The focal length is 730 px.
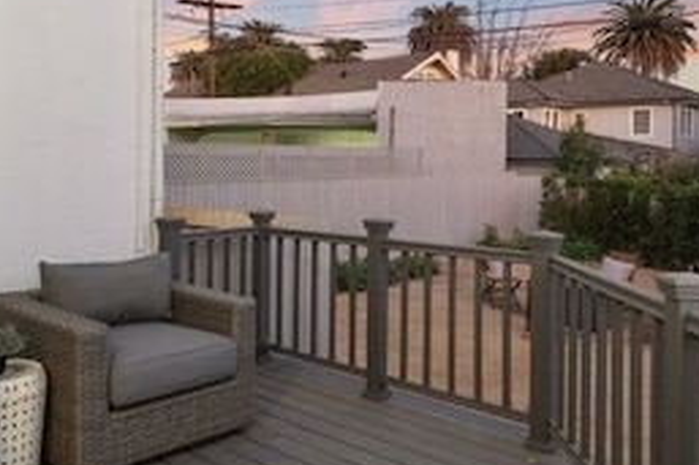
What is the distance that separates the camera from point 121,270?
11.8 feet

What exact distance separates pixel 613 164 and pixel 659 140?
32.3 feet

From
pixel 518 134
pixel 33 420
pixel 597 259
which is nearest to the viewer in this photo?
pixel 33 420

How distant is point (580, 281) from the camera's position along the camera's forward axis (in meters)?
3.16

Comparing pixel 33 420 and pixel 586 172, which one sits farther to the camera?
pixel 586 172

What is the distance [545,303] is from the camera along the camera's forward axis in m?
3.40

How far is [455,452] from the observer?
3.52 metres

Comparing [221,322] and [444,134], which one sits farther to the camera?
[444,134]

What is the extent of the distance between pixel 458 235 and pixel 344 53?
67.0 feet

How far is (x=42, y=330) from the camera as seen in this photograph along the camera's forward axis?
3035mm

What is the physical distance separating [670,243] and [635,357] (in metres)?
10.7

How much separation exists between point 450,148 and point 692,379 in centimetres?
1119

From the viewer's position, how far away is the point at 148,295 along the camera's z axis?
3.63 metres

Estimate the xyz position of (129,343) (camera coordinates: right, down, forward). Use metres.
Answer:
(-1.01, 0.49, 3.25)

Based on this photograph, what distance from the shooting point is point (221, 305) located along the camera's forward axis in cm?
355

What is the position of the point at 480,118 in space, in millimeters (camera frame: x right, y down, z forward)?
(2321, -2151, 13492)

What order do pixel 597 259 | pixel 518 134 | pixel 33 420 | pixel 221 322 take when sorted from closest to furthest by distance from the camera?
pixel 33 420 < pixel 221 322 < pixel 597 259 < pixel 518 134

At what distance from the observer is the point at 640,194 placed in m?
12.8

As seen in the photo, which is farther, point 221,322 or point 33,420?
point 221,322

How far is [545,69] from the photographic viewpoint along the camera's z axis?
108ft

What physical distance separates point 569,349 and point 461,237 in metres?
9.98

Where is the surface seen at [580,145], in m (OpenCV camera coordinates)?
(4.35, -1.74, 14.37)

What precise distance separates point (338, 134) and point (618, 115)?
12660 millimetres
